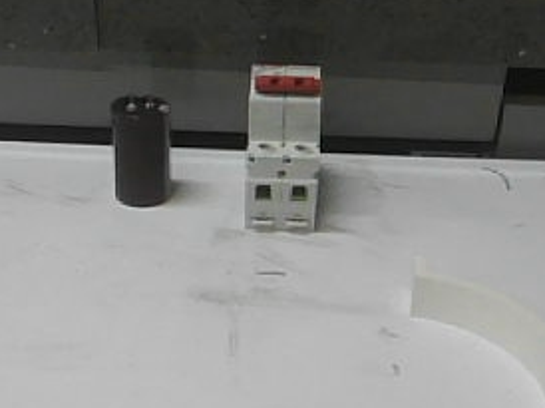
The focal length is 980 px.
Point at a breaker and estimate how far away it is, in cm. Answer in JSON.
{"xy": [283, 102], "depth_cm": 47.3}
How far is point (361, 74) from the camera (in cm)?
55.4
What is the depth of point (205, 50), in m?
0.54
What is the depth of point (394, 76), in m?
0.55
